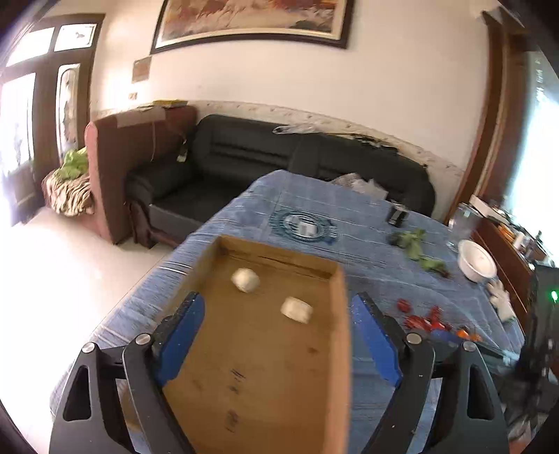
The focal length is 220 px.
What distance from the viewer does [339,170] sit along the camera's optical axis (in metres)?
1.305

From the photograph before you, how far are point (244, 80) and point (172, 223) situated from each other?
1231 mm

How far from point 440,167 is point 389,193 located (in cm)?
58.2

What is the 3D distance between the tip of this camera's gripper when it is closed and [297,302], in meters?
0.146

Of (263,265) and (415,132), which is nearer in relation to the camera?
(263,265)

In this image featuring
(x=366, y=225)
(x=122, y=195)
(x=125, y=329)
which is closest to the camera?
(x=125, y=329)

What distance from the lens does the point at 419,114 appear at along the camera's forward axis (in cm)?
115.3

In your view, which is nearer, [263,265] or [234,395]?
[234,395]

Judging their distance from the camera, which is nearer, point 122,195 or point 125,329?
point 125,329

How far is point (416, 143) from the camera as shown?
126.9 centimetres

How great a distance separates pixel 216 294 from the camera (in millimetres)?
279

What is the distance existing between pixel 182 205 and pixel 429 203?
5.307ft

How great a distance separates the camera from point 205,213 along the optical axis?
112.0cm

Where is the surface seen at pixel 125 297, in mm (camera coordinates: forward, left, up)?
(968, 882, -359)

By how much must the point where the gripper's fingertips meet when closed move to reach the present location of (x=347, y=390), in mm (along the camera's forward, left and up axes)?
(34, -68, -119)

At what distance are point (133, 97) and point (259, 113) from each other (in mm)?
1566

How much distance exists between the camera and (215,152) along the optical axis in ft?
4.711

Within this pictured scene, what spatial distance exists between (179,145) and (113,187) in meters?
0.614

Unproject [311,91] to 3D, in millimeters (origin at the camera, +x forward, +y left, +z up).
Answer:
(1309, -242, 1053)

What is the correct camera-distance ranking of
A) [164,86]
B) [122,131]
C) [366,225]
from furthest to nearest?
1. [164,86]
2. [122,131]
3. [366,225]

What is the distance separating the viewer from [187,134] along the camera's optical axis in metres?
1.450

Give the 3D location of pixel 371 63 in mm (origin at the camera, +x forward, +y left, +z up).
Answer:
(1067, -669, 1243)

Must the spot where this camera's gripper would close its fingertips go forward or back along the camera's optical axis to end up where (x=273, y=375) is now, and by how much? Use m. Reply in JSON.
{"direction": "forward", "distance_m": 0.070}

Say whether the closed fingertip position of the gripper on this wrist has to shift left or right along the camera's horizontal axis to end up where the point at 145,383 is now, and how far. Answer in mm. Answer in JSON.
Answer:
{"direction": "left", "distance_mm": 42}

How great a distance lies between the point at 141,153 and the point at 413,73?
6.631 feet

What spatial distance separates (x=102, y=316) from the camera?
2.692 ft

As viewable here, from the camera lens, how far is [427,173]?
1.214 meters
